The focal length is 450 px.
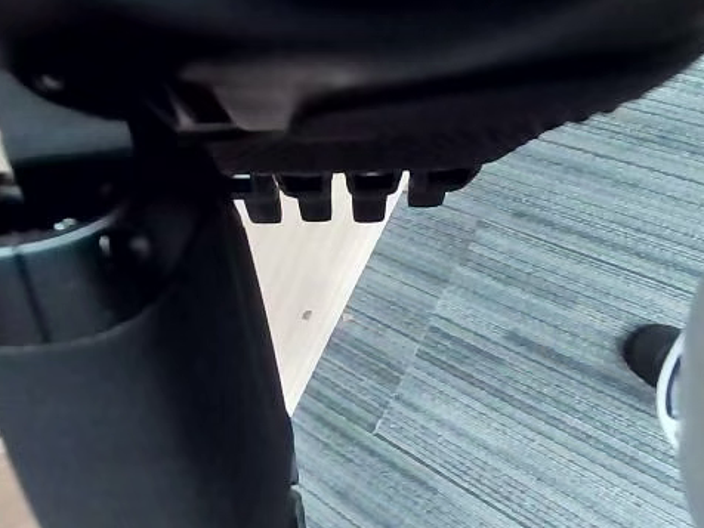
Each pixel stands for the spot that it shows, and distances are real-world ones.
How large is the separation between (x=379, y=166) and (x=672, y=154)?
0.617 metres

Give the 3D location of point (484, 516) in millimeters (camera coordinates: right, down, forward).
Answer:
(160, 306, 541)

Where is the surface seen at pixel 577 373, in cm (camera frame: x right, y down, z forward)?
(26.4, 12.9, 54.0)

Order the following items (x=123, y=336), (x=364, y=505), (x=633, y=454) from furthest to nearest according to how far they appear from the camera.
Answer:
1. (x=364, y=505)
2. (x=633, y=454)
3. (x=123, y=336)

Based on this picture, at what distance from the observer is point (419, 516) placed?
0.563 meters

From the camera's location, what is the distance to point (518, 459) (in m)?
0.541

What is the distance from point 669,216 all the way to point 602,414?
241 millimetres

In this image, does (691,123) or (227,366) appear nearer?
(227,366)

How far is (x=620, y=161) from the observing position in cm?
57.0

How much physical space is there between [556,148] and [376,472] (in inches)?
18.98

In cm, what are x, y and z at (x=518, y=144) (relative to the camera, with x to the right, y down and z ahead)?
(2.5, -1.8, 7.2)

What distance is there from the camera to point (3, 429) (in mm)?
50

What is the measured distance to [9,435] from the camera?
0.050 metres

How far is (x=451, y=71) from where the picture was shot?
51 millimetres

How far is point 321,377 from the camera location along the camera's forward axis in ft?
2.076

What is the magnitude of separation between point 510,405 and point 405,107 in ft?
1.856

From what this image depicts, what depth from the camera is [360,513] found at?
585mm

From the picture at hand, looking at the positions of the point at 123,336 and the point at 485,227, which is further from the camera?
the point at 485,227

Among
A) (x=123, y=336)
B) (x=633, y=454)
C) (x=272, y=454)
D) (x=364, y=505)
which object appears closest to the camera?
(x=123, y=336)

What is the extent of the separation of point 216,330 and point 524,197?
595 millimetres

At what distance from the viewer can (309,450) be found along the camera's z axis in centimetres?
62.0

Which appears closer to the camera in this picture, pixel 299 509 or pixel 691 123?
pixel 299 509

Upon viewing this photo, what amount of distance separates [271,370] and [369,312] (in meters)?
0.559
